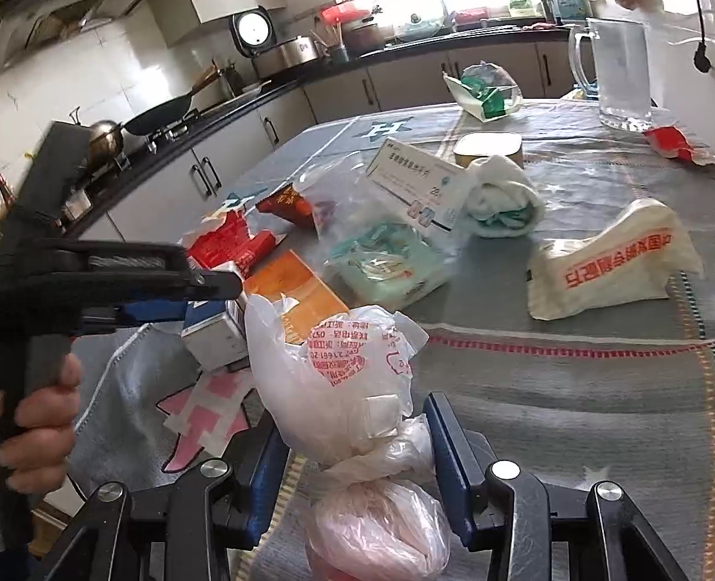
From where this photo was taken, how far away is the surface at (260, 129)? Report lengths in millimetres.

1364 mm

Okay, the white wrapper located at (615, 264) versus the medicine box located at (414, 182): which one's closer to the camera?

The white wrapper

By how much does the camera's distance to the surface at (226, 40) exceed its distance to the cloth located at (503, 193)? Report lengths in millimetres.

1464 mm

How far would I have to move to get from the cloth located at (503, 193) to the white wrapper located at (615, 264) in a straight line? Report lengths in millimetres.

85 mm

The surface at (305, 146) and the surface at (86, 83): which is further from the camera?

The surface at (86, 83)

